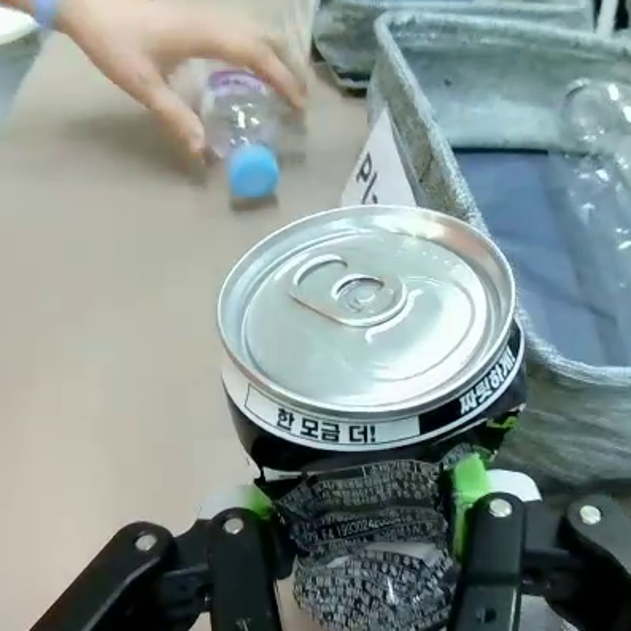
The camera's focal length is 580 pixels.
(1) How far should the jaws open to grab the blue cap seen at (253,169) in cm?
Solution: About 3.2 cm.
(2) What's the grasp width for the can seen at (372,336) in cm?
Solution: About 5.4 cm.
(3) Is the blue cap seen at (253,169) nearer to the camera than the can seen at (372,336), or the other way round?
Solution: The can.
